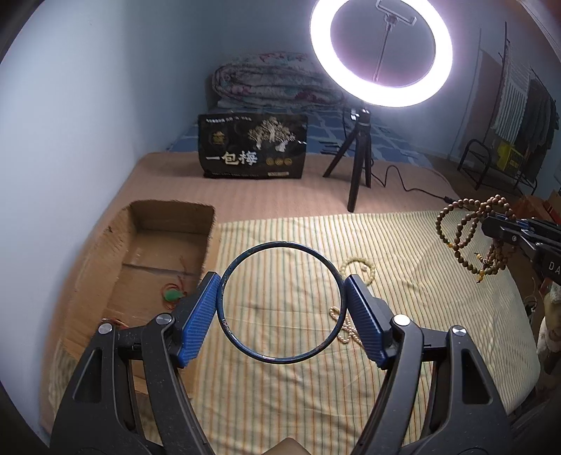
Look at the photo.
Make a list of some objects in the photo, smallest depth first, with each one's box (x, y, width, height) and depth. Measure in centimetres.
- cardboard box: [62, 200, 156, 194]; 29.9 cm
- black snack bag: [198, 113, 109, 66]; 42.9 cm

